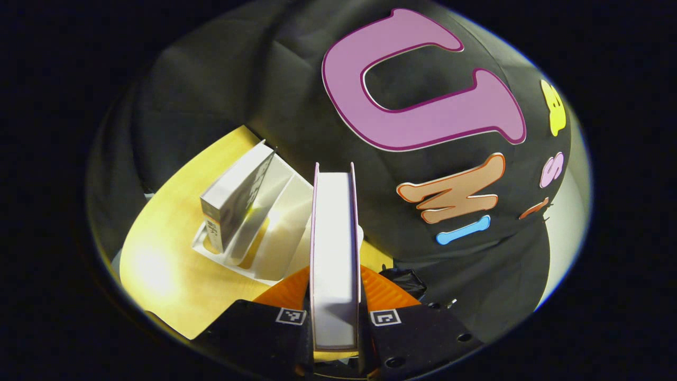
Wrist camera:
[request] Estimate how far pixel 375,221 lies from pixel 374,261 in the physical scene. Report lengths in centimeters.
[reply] Best guess: 38cm.
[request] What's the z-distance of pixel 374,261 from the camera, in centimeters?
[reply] Estimated at 84cm.
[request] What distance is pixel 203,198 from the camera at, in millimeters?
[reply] Around 140mm.
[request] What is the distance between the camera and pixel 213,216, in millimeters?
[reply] Roughly 161mm.
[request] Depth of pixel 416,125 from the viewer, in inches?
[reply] Its depth is about 9in.
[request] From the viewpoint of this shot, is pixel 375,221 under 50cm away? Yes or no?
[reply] No.
